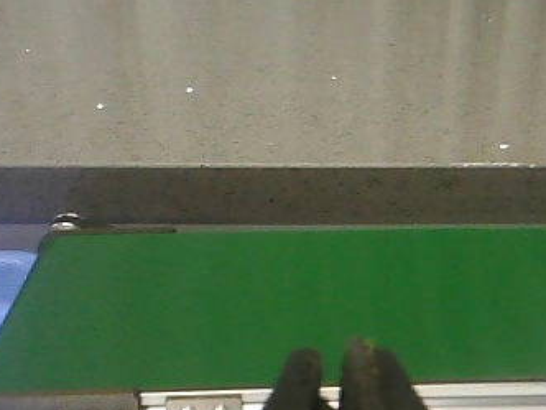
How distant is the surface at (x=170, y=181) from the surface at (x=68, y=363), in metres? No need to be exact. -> 0.18
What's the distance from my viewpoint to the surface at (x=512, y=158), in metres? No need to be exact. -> 0.53
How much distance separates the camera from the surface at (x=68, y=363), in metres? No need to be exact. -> 0.38
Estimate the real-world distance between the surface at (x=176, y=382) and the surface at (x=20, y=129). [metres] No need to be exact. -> 0.29
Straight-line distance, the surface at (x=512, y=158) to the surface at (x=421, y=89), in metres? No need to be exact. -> 0.16
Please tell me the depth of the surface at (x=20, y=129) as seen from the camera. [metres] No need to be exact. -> 0.59
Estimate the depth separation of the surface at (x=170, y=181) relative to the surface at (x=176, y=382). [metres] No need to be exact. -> 0.17
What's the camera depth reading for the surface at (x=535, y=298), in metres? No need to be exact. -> 0.42
